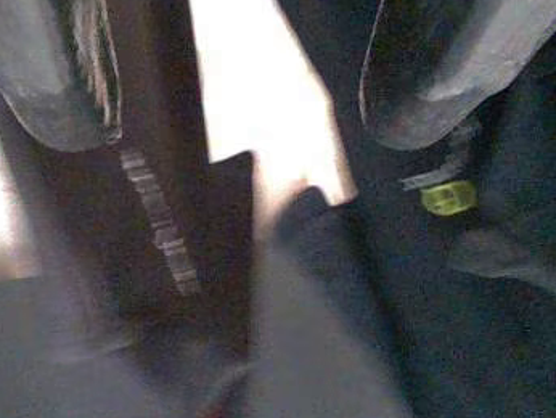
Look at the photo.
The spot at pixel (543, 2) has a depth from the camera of 0.065 m.
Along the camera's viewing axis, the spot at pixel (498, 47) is 0.070 m out.
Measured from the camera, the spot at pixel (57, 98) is 0.074 m away.
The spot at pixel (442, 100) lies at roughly 0.081 m from the camera.
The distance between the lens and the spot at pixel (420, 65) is 0.079 m.
